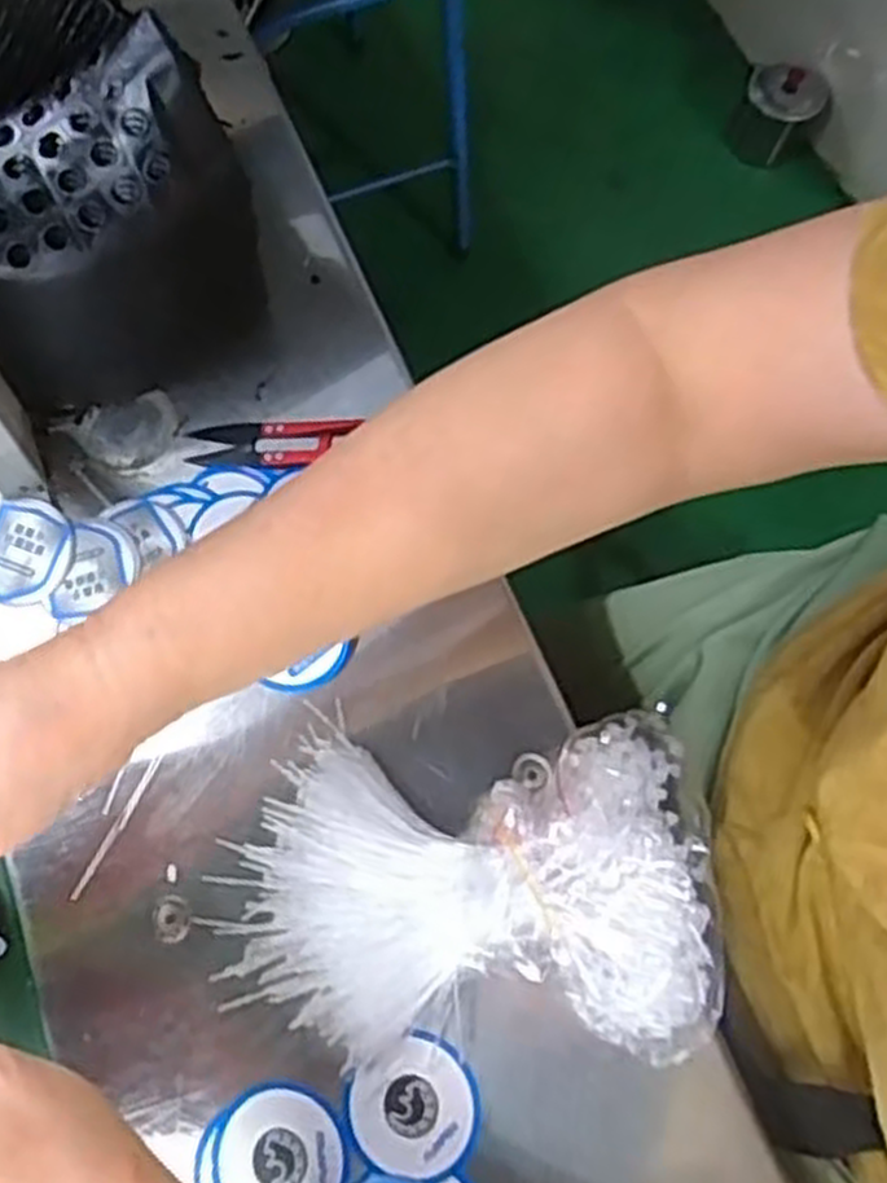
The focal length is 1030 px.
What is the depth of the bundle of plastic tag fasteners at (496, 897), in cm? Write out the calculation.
Edge pixels: (210, 881), (712, 881)
Actual span ≈ 19.1 cm
Span in the image = 712 − 210 = 502 px
Distance = focal length × actual span / span in the image = 1030 × 19.1 / 502 = 39.2 cm
